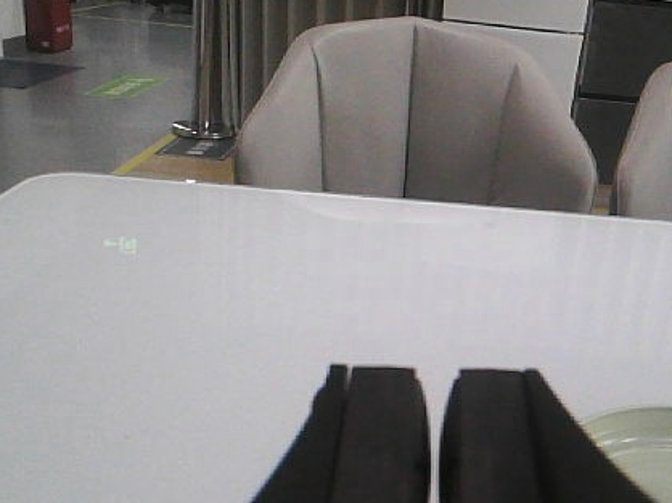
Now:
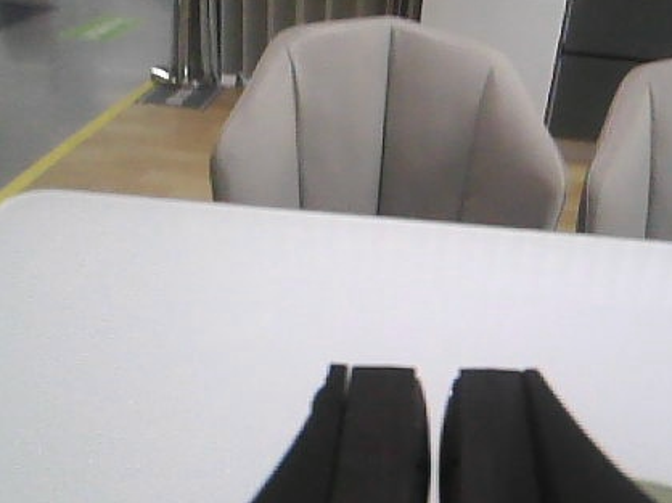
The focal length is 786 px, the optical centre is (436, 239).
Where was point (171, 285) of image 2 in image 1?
[193, 250]
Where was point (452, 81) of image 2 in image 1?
[476, 78]
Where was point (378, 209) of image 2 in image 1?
hidden
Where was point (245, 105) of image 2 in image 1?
[268, 101]
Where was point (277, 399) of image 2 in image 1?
[305, 346]
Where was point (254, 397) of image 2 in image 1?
[281, 344]
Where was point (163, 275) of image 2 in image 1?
[185, 243]
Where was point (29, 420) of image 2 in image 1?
[43, 360]
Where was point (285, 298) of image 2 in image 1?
[311, 262]
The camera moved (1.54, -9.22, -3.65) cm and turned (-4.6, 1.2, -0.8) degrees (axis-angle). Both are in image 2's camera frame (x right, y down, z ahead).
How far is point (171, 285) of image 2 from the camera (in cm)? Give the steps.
In image 1: (193, 250)
Lens distortion: small
Without the rotation = (193, 250) rotated by (4.6, -1.2, 0.8) degrees = (175, 183)
Parallax in y = 183 - 285 = -102 px
Pixels from centre = 183 - 239 = -56 px
Depth = (focal length * move down - pixels from centre * move ahead) / parallax = (786 * (-9.22) - (-56) * (-3.65)) / (-102) = (-7246.92 - 204.4) / (-102) = -7451.32 / (-102) = 73.1 cm
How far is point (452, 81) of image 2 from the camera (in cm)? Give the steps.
In image 1: (476, 78)
Lens distortion: small
Without the rotation = (476, 78) rotated by (4.6, -1.2, 0.8) degrees = (463, 12)
Parallax in y = 12 - 81 = -69 px
Pixels from centre = 12 - 239 = -227 px
Depth = (focal length * move down - pixels from centre * move ahead) / parallax = (786 * (-9.22) - (-227) * (-3.65)) / (-69) = (-7246.92 - 828.55) / (-69) = -8075.47 / (-69) = 117.0 cm
